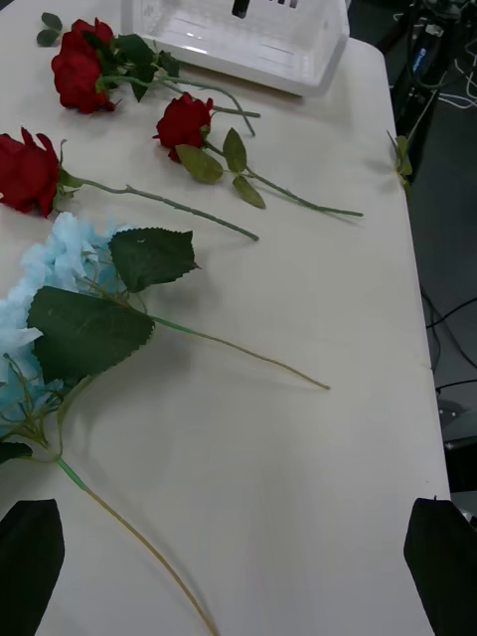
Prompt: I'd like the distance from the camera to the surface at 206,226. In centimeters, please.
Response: 48.8 centimeters or so.

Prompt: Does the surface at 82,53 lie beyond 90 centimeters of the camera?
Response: nope

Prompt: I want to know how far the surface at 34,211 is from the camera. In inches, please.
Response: The surface at 34,211 sits about 17.2 inches away.

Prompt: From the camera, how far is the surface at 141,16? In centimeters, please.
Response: Maybe 65.4 centimeters.

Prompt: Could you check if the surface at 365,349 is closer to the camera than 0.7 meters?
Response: yep

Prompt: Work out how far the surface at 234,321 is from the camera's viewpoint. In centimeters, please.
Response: About 42.1 centimeters from the camera.

